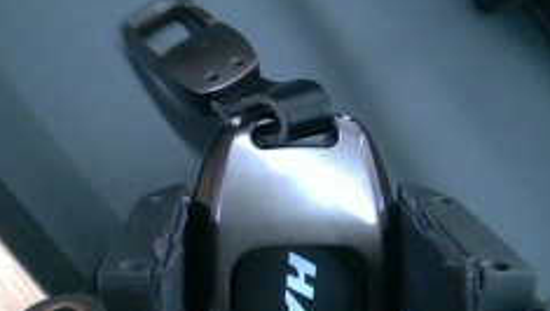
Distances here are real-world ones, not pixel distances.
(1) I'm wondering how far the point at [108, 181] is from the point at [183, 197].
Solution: 5.4 cm.
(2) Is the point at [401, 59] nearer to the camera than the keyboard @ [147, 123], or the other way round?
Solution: I can't tell, because I don't see any keyboard.
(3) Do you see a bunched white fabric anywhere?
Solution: Nope.
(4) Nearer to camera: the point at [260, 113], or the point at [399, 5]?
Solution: The point at [260, 113].
